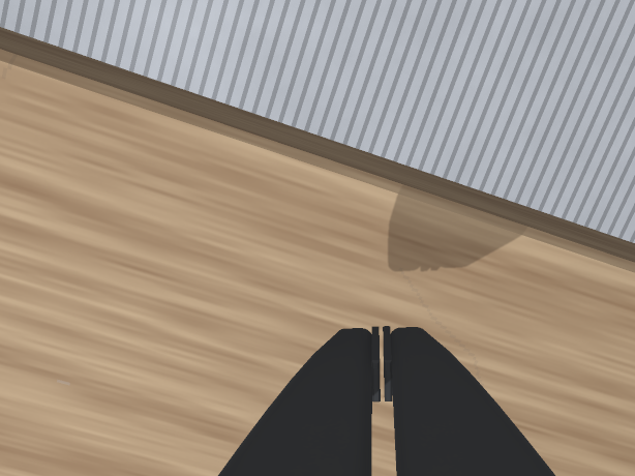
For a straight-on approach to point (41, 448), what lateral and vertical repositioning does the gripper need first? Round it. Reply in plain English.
Just 9 centimetres to the left and 4 centimetres down.
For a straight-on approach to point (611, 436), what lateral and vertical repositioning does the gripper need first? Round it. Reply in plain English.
Just 6 centimetres to the right and 4 centimetres down.
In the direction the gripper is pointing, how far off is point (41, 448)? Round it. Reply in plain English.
Approximately 2 centimetres.
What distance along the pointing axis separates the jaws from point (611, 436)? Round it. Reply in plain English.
About 3 centimetres, forward only.
